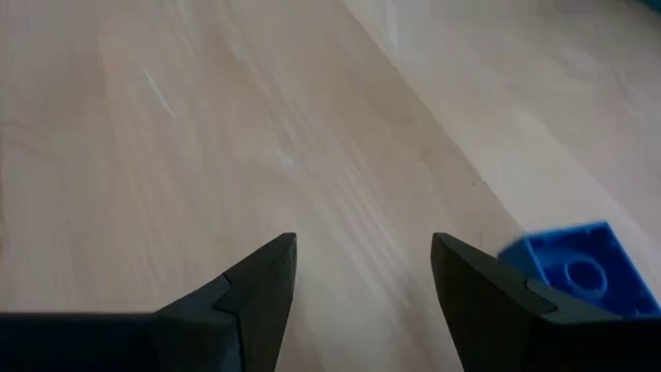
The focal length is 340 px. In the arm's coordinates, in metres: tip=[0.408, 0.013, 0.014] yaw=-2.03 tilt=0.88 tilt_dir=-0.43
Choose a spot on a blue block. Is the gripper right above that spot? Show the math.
Blue block: pixel (578, 271)
Going straight down, the gripper lands at: (362, 264)
Gap right in the image: about 0.070 m
Gap up in the image: about -0.008 m
Image right, in the arm's axes = (cos(yaw), sin(yaw)) = (cos(-2.03), sin(-2.03)) = (-0.443, -0.896)
Image up, in the arm's axes = (-sin(yaw), cos(yaw)) = (0.896, -0.443)
Move = gap right * image right + gap up * image up = 0.070 * (-0.443, -0.896) + (-0.008) * (0.896, -0.443) = (-0.038, -0.059) m
Target = tip + move = (0.408, 0.013) + (-0.038, -0.059) = (0.370, -0.046) m
Length of the move = sqrt((-0.038)^2 + (-0.059)^2) = 0.070 m
Lined up (within 0.02 m)? 0.070 >= 0.02, so no
